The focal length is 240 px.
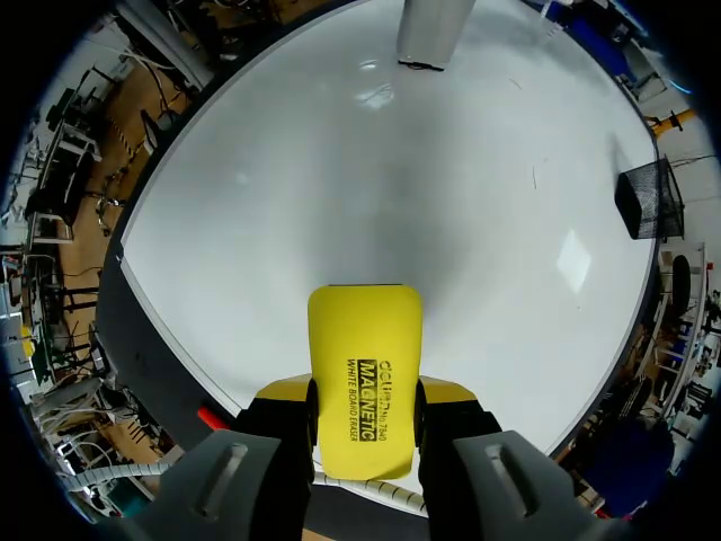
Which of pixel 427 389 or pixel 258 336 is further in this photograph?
pixel 258 336

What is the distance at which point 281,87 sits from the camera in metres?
0.162

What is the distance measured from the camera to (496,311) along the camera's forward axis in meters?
0.166

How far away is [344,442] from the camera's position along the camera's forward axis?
0.093m

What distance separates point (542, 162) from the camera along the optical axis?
0.524 ft

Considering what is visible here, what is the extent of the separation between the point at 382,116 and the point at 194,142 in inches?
7.39

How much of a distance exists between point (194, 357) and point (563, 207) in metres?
0.378

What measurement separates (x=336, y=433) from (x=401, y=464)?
0.039 meters

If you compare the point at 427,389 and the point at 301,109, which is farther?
the point at 301,109

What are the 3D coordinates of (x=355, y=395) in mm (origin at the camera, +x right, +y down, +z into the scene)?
(-5, 52, 95)

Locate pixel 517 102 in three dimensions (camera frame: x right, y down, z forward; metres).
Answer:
(0.156, -0.180, 0.157)

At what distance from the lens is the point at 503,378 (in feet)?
0.551

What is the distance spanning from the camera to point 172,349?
0.564ft

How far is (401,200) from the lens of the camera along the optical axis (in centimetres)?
16.4

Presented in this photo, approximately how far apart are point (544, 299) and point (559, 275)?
2.8 cm

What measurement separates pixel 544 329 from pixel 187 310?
1.062ft

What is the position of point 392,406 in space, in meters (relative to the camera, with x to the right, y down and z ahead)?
(0.012, 0.059, 0.095)

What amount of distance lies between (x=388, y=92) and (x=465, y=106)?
7.1cm

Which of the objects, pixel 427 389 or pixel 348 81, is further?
pixel 348 81

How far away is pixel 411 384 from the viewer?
9.5 cm

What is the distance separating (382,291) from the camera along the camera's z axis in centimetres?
10.0
